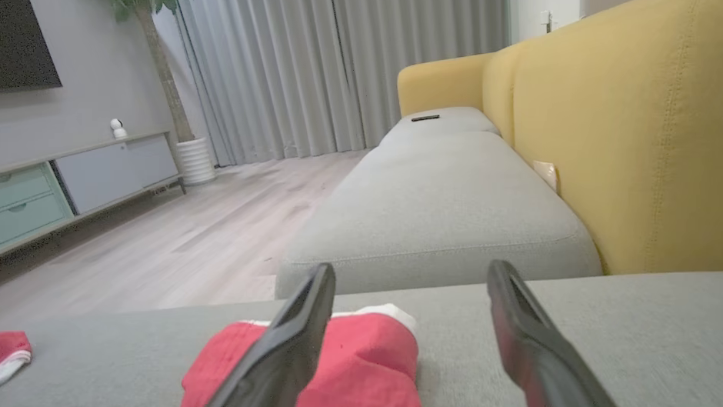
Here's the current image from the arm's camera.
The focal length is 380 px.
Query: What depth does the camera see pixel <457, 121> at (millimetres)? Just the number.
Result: 1879
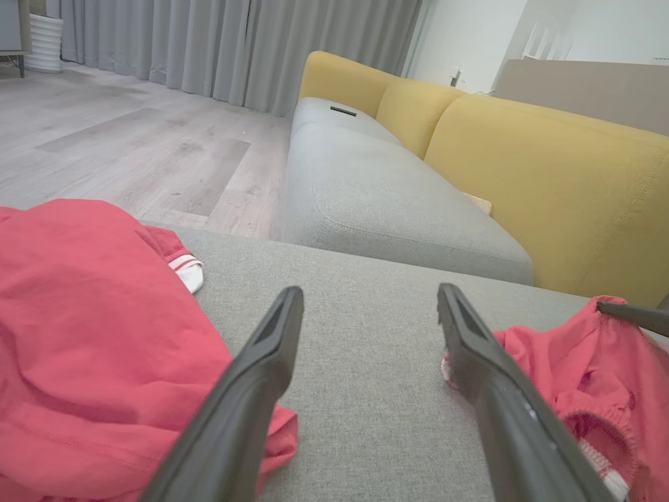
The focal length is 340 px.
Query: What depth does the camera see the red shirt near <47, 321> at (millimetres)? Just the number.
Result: 197
